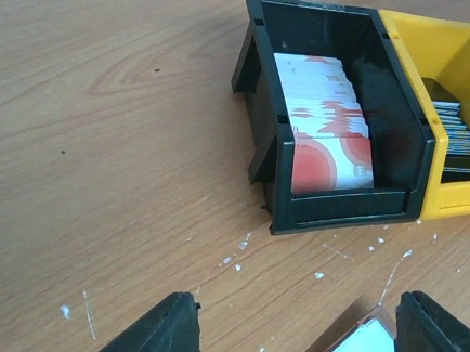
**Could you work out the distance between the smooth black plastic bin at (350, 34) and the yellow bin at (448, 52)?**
11.8cm

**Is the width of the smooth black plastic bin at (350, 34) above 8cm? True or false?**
true

